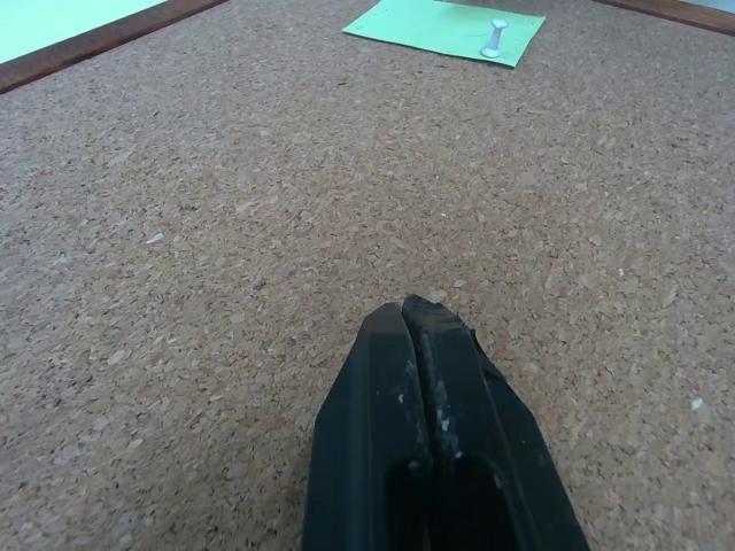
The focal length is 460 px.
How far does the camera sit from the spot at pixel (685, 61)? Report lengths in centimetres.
Looks like 18.2 cm.
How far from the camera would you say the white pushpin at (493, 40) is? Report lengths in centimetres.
Somewhere near 18.5 cm.
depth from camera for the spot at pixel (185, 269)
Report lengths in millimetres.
Roughly 118 mm from the viewpoint.
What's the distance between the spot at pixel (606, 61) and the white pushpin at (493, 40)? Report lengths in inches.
~1.8 in
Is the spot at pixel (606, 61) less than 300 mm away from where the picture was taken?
Yep.
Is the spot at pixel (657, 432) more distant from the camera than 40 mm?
Yep.
